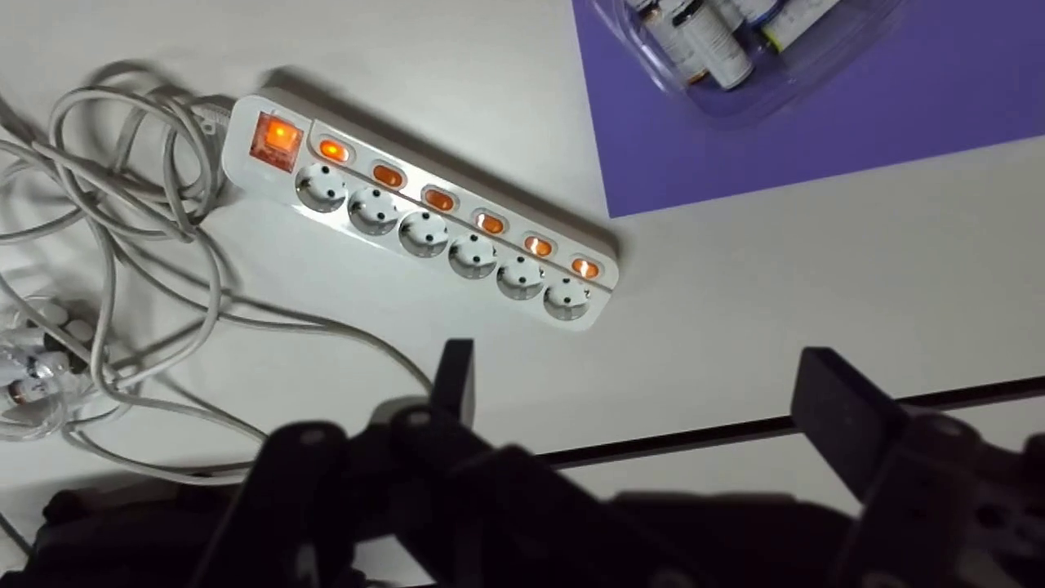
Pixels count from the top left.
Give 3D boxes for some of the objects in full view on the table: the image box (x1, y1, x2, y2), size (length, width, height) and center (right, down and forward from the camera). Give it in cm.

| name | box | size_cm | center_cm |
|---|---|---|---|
| white power strip | [222, 88, 619, 331] | [31.0, 8.4, 3.9] | [-7.1, -6.7, 47.8] |

